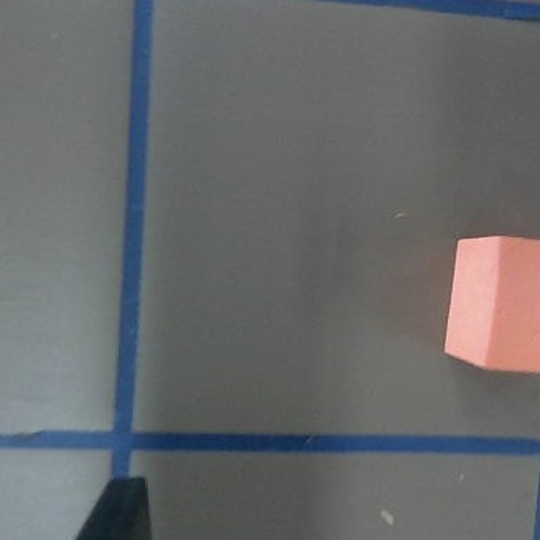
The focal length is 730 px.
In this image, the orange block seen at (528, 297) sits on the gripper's right.
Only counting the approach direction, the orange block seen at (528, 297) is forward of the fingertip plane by 19.4 cm.
